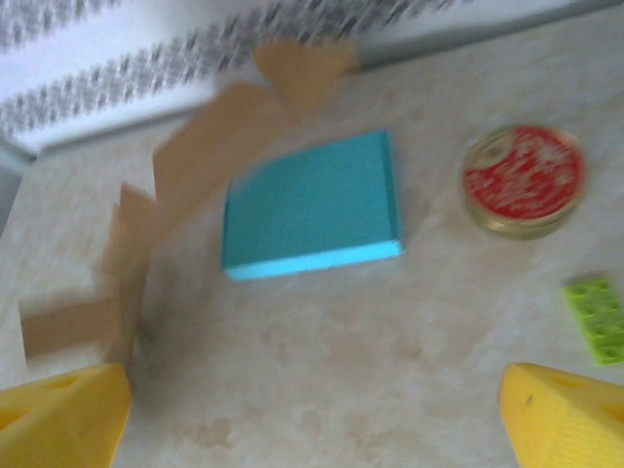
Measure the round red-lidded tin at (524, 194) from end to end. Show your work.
Actual span ≈ 10.0 cm
Opposite edges: (524, 125), (524, 236)
Span in the image = 236 - 125 = 111 px
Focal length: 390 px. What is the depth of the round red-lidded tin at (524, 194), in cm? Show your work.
Distance from the camera = focal length · actual span / span in the image = 390 · 10.0 / 111 = 35.1 cm
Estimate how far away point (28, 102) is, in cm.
63.2
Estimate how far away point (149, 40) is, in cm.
49.9
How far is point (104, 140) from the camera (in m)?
0.664
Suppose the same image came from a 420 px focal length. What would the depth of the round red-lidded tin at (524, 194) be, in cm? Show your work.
Distance from the camera = focal length · actual span / span in the image = 420 · 10.0 / 111 = 37.8 cm
